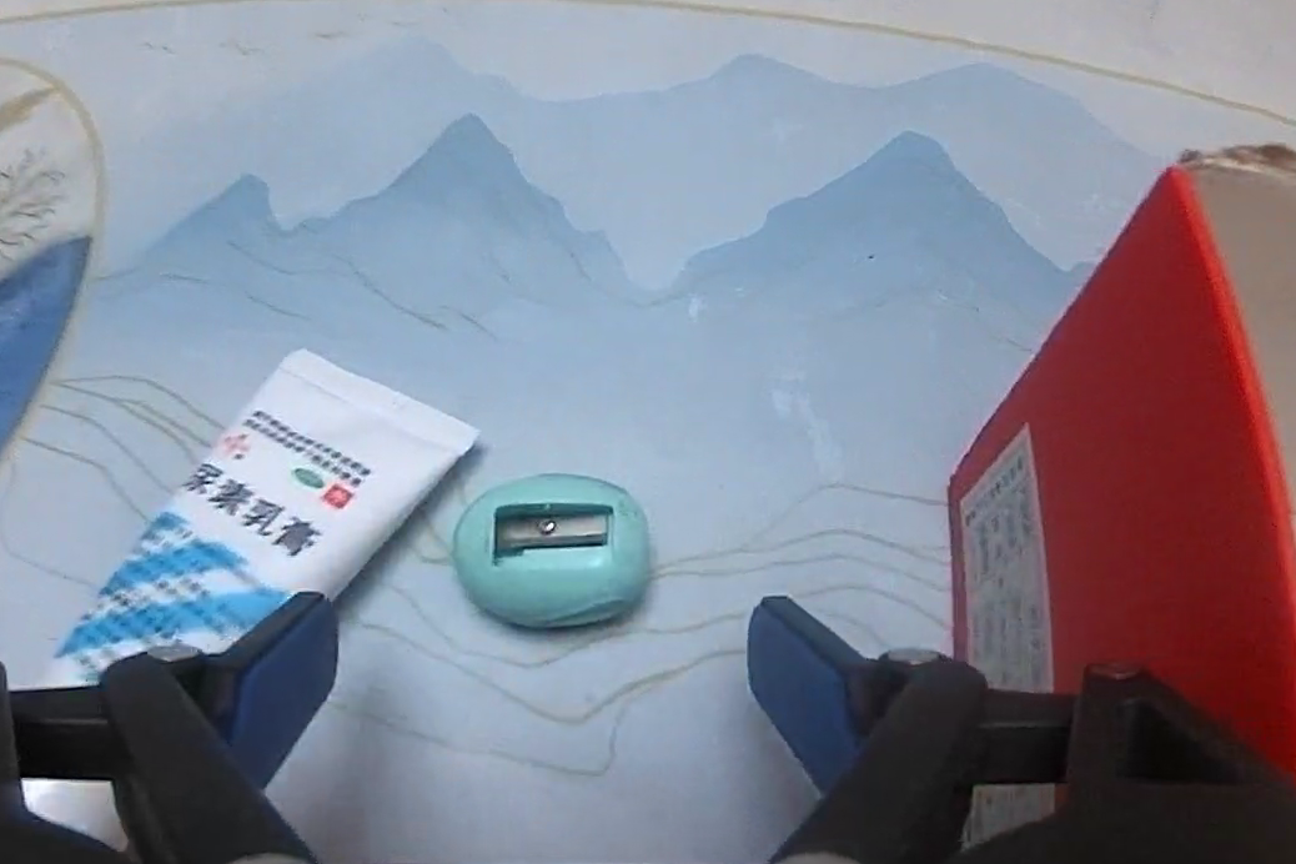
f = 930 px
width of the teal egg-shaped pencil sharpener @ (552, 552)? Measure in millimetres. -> 40 millimetres
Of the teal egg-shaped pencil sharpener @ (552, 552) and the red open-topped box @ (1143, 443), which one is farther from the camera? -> the teal egg-shaped pencil sharpener
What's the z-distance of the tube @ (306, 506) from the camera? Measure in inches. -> 7.4 inches
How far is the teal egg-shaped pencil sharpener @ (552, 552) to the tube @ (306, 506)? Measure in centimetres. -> 5.2 centimetres
